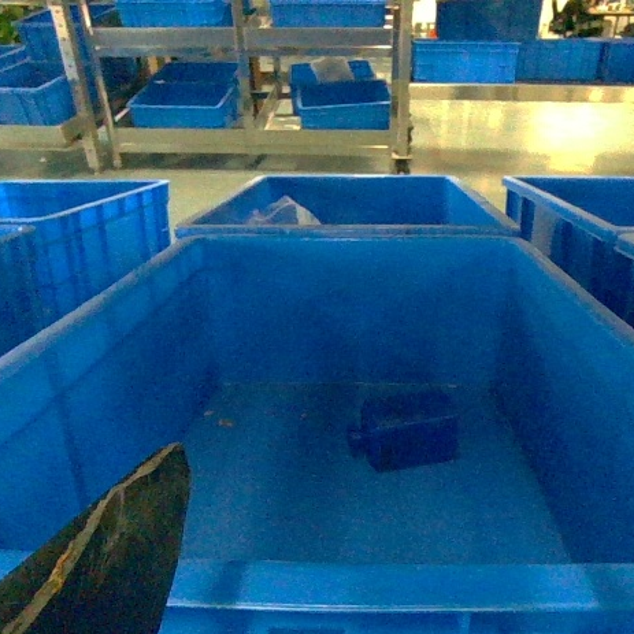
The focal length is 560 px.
### what's the side-to-side gap from the fingers to the large blue bin at column 81, row 371
I need it in centimeters.
left by 16.6 cm

### How much reach is still needed along the approach axis to get level with the large blue bin at column 81, row 371? I need it in centimeters.
18.2 cm

